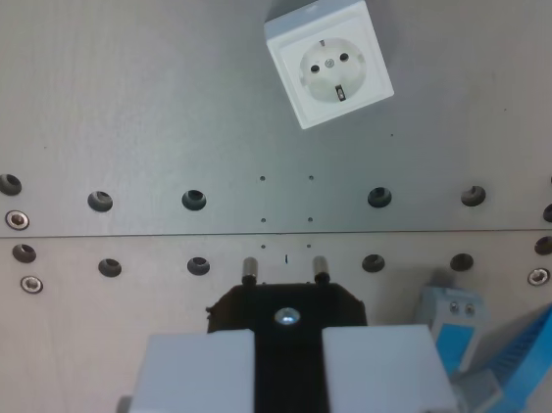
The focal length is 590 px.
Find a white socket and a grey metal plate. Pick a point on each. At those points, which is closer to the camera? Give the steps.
White socket: at (323, 45), depth ≈ 34.7 cm
Grey metal plate: at (118, 75), depth ≈ 40.2 cm
Comparison: 34.7 < 40.2
Answer: white socket
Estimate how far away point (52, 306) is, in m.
0.494
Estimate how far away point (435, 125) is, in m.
0.422
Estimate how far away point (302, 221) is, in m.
0.457
